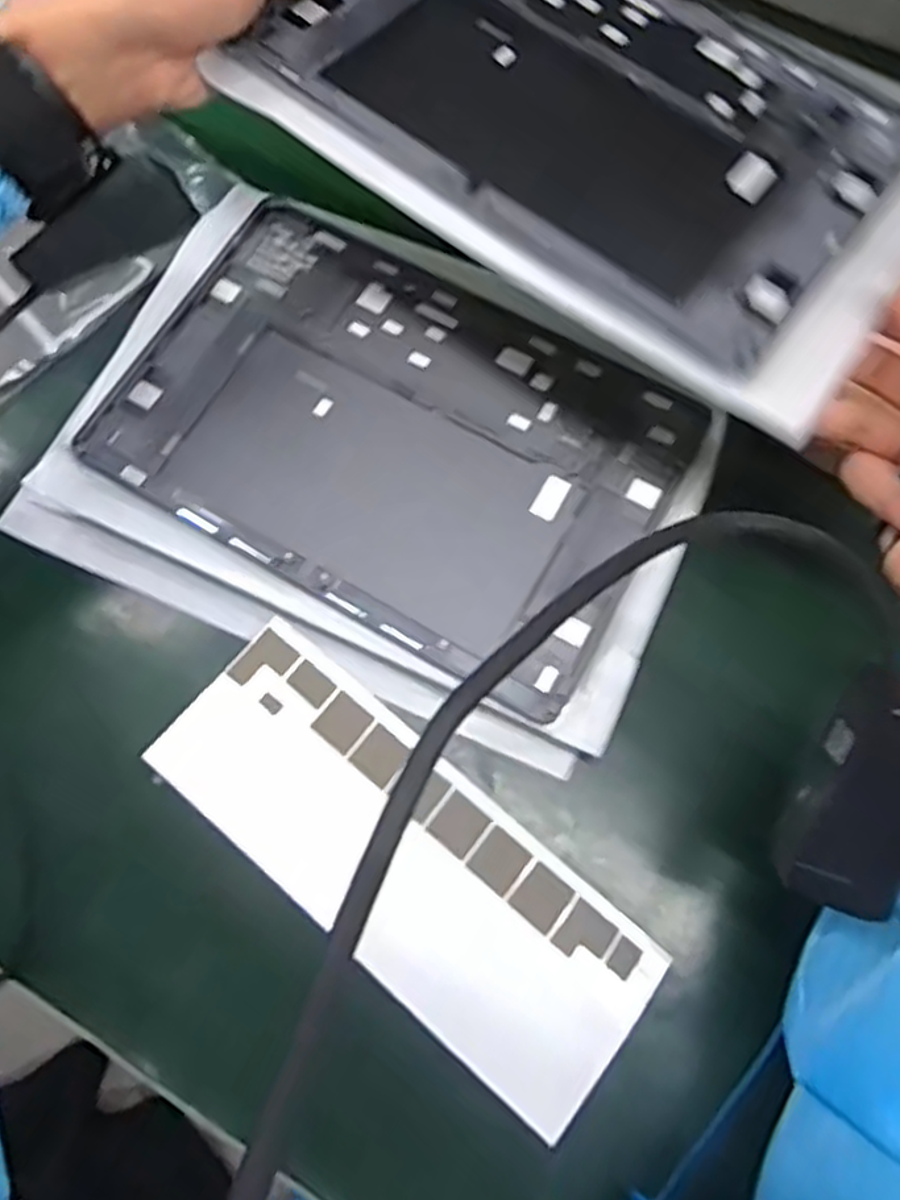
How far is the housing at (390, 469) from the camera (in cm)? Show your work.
Opposite edges: (177, 309), (612, 555)
Physical size ≈ 23.6 cm
Size in pixels = √((612 - 177)² + (555 - 309)²) = 500 px
Focal length ≈ 890 px
Distance = focal length · physical size / size in pixels = 890 · 23.6 / 500 = 42.0 cm
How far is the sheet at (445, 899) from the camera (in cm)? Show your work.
Opposite edges: (214, 678), (613, 1056)
Physical size ≈ 22.8 cm
Size in pixels = √((613 - 214)² + (1056 - 678)²) = 550 px
Distance = focal length · physical size / size in pixels = 890 · 22.8 / 550 = 36.9 cm
